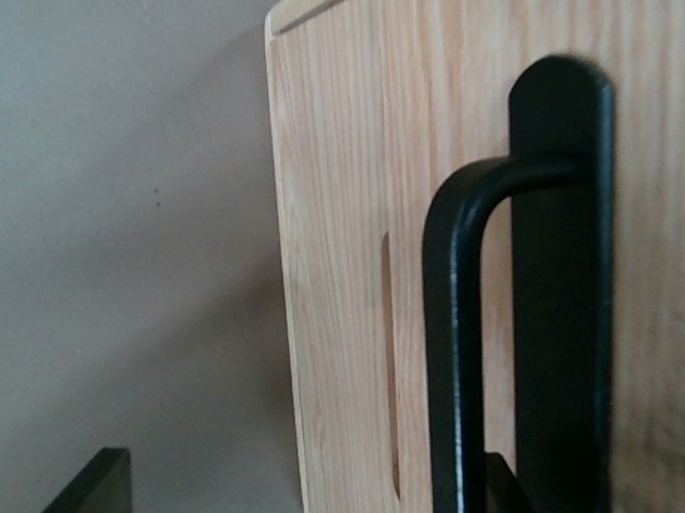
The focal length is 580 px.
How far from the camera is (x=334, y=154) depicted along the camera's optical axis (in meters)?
0.259

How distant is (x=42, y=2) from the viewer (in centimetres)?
28.4

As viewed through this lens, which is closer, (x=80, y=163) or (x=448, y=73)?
(x=448, y=73)

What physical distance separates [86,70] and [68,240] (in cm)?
9.1

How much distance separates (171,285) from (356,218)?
0.142m

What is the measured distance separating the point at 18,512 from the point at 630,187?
35.3 centimetres

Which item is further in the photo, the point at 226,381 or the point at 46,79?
the point at 226,381

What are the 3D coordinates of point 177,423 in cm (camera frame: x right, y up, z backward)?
(-10.1, -10.2, -35.2)

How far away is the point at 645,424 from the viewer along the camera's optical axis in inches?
4.92

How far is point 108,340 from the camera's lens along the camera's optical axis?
32.7 cm

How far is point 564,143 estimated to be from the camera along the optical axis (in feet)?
0.424

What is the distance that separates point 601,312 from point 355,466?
19.6cm

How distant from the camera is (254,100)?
1.100ft

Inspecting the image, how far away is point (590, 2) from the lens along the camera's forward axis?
0.120 m

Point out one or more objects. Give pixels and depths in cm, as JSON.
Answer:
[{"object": "thin black bar handle", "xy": [455, 372], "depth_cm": 12.1}]

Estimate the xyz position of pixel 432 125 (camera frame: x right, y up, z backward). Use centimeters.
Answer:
(2.8, 4.1, -17.9)

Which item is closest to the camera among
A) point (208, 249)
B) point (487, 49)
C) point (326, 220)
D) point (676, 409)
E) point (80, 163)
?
point (676, 409)

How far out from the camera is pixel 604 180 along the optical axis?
123 mm
